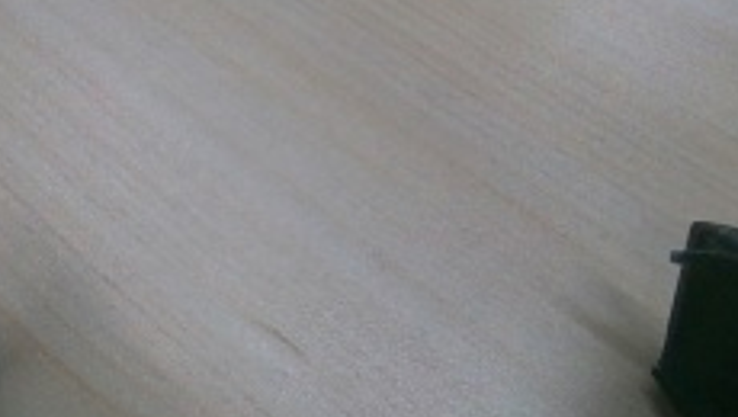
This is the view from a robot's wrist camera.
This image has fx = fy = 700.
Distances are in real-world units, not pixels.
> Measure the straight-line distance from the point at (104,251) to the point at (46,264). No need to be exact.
0.01 m
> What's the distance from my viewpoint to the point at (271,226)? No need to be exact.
0.11 m
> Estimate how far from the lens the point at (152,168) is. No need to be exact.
0.11 m
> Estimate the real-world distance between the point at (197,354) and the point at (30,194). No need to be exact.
0.04 m
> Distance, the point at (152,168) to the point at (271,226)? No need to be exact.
0.02 m
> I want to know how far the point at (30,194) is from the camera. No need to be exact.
0.10 m
